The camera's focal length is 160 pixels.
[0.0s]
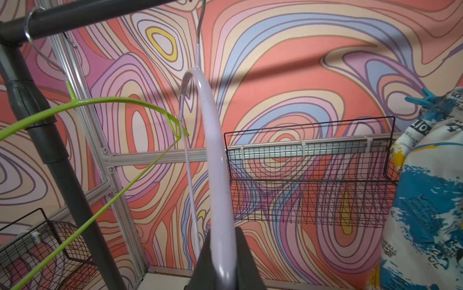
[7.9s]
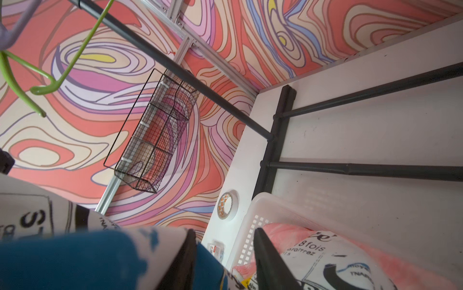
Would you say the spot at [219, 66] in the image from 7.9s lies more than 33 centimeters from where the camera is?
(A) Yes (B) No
(A) Yes
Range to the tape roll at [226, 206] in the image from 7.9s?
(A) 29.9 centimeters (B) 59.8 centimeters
(B) 59.8 centimeters
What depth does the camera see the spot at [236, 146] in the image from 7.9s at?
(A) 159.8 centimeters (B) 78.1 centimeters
(B) 78.1 centimeters
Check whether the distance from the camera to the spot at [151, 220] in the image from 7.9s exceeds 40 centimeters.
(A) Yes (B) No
(A) Yes
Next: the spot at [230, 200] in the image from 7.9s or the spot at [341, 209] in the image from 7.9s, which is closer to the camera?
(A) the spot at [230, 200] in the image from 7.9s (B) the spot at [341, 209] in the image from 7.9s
(B) the spot at [341, 209] in the image from 7.9s
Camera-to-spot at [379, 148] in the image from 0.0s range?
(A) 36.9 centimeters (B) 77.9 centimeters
(A) 36.9 centimeters
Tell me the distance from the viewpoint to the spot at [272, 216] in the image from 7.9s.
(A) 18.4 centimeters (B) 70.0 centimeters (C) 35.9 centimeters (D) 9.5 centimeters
(C) 35.9 centimeters
